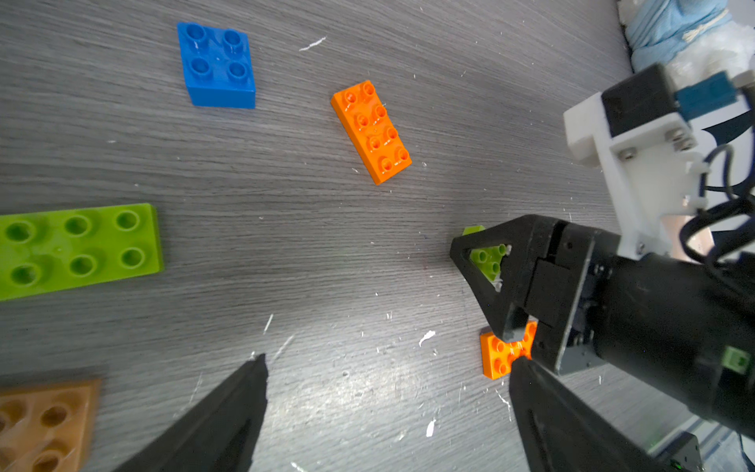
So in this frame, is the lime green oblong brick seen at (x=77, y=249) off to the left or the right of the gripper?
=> left
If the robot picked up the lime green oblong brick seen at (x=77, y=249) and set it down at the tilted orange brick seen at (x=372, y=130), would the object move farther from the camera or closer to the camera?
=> farther
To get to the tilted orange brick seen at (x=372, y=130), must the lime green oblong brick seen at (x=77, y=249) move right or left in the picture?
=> right
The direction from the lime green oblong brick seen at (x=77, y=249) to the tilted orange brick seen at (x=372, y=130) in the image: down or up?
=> up
